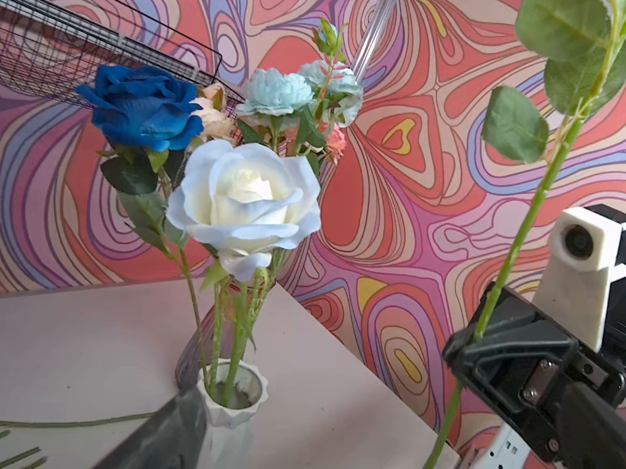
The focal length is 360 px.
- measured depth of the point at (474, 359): 7.8 inches
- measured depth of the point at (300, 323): 39.5 inches
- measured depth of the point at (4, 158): 26.8 inches
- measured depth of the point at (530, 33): 6.2 inches
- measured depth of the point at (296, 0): 33.3 inches
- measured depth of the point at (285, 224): 8.3 inches
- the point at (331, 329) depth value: 43.2 inches
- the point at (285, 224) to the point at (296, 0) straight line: 32.3 inches
